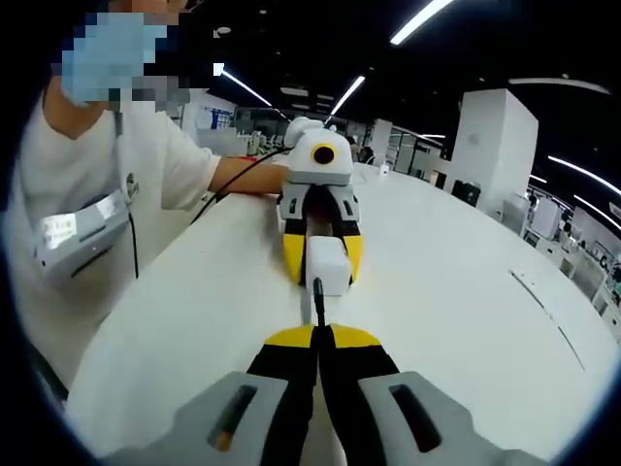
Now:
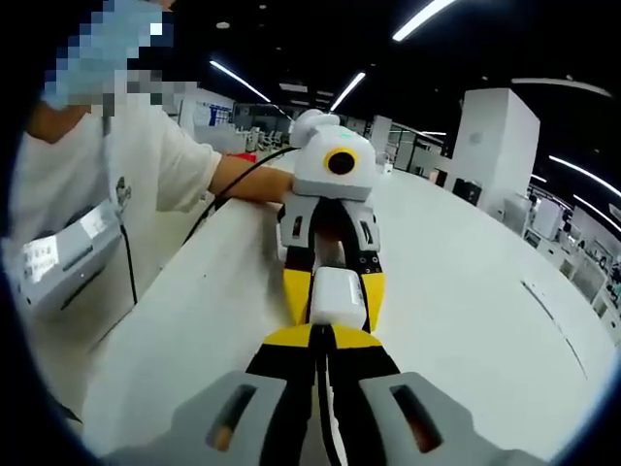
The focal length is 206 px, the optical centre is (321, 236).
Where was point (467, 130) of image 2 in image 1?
[465, 132]
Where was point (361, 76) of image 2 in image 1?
[361, 79]
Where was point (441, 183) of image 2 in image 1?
[441, 186]
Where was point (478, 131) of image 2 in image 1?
[477, 132]
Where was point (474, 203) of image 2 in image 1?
[473, 204]
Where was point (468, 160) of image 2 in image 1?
[466, 162]
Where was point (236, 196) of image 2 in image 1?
[235, 191]
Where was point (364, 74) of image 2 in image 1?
[363, 78]
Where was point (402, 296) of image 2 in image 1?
[381, 273]
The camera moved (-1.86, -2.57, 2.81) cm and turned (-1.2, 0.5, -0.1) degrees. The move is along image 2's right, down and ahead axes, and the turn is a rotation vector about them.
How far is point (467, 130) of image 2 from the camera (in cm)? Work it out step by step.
In image 1: (465, 132)
Lens distortion: too large to triangulate
Depth ~ 237.8 cm
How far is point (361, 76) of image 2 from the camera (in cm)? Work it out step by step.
In image 1: (361, 79)
Lens distortion: too large to triangulate
Depth ~ 344.3 cm
